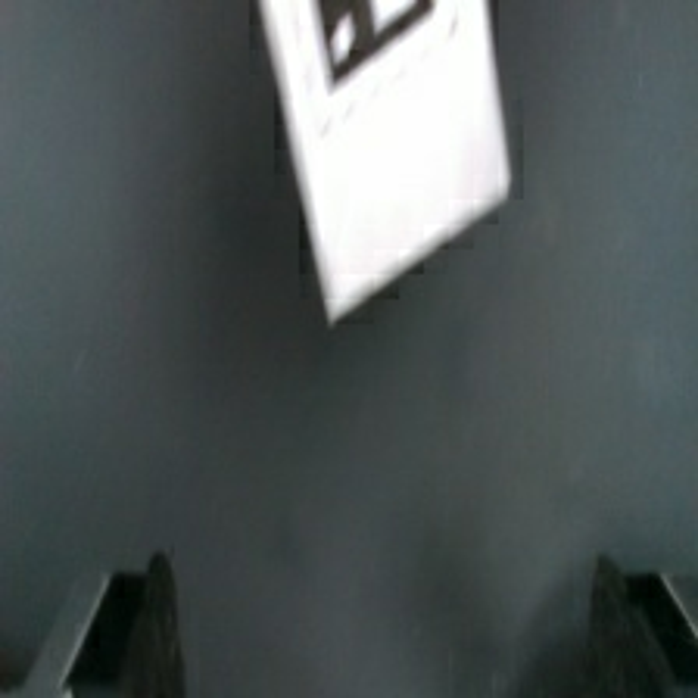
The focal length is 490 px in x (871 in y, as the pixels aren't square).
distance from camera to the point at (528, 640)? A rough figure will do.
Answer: 15 cm
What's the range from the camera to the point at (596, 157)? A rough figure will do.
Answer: 12 cm
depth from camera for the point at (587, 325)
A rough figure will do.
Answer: 13 cm
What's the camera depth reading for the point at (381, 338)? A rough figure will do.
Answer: 13 cm
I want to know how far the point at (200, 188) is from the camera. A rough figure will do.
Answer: 12 cm
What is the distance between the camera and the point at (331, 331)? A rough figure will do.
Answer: 13 cm
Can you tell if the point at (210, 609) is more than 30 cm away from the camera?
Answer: no
